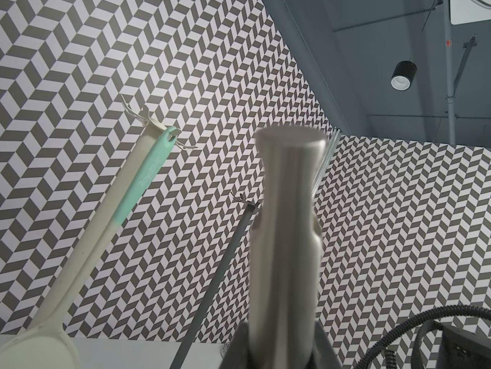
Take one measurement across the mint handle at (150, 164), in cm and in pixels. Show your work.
Physical size ≈ 11.6 cm
Edge pixels: (116, 222), (174, 127)
Size in the image = √((174 - 116)² + (222 - 127)²) = 111 px
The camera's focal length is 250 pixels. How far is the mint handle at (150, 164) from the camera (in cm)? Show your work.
Depth = focal length × physical size / size in the image = 250 × 11.6 / 111 = 26.1 cm
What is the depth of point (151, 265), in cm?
64.2
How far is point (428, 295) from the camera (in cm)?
73.4
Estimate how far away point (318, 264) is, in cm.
6.5
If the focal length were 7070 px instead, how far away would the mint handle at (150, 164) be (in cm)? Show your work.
Depth = focal length × physical size / size in the image = 7070 × 11.6 / 111 = 738.8 cm
